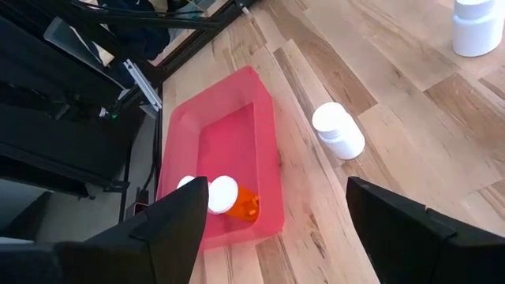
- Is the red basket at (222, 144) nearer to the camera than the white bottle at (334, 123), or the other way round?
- the white bottle
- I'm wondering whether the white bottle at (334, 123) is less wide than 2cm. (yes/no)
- no
